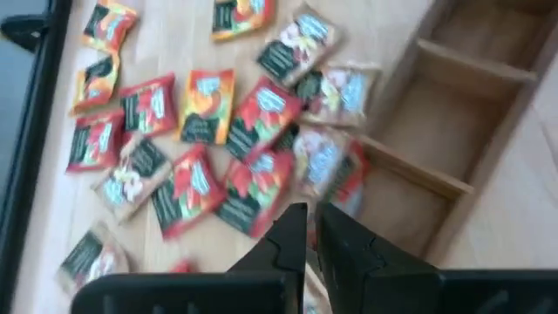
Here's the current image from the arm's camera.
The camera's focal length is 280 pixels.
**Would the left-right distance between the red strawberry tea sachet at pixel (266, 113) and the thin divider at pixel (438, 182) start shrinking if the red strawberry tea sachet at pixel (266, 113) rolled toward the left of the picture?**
no

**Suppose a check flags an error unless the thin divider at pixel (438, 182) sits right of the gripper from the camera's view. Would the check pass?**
yes

